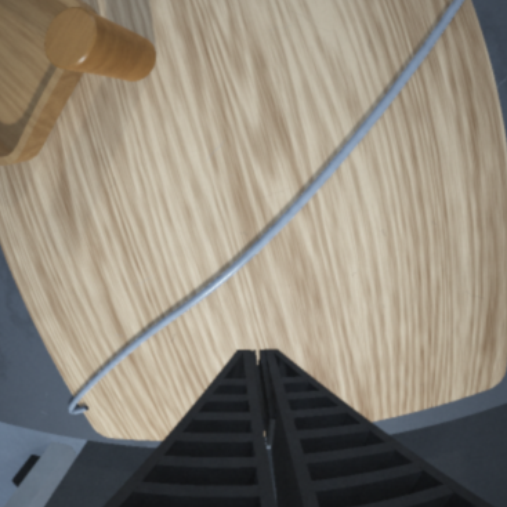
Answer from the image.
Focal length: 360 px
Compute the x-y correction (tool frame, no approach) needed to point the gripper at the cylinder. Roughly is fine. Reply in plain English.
The lateral and vertical move bringing the gripper in line with the cylinder is 61 mm left and 102 mm up.
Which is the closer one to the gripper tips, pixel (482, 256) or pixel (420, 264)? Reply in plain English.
Of pixel (482, 256) and pixel (420, 264), the manipulator's fingertips sit nearer to pixel (420, 264).
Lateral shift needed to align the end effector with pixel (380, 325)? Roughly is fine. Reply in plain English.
Taken left-right from the claw, pixel (380, 325) is located 90 mm right.
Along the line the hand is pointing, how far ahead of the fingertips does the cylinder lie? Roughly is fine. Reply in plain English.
Projected onto the approach axis, the distance from the fingertips to the cylinder comes to 59 mm.
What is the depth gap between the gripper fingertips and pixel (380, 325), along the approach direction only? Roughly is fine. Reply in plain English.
The remaining forward travel before the fingers are even with pixel (380, 325) is 99 mm.
